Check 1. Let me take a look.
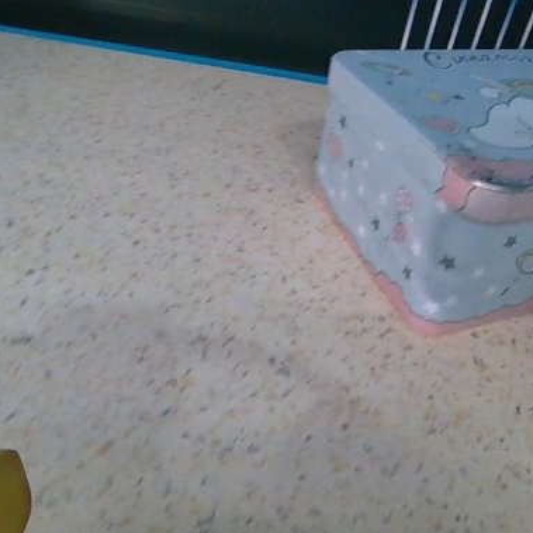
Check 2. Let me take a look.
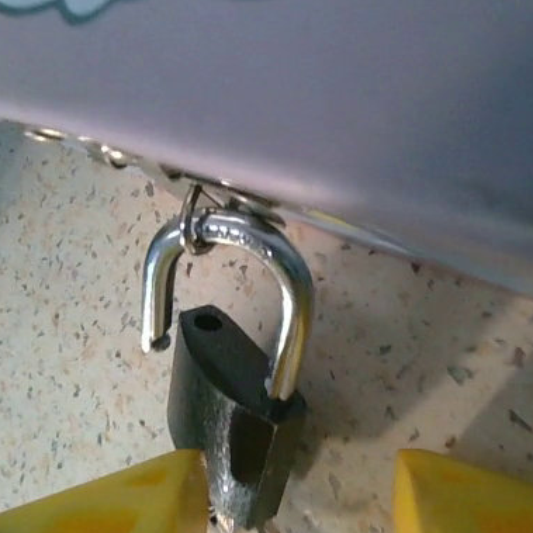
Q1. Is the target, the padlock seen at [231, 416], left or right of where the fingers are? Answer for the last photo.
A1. left

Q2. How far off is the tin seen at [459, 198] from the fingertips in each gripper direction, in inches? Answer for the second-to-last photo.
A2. right 2 in, then up 0 in, then forward 5 in

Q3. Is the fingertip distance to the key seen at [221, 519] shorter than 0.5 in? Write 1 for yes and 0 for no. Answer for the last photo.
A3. 0

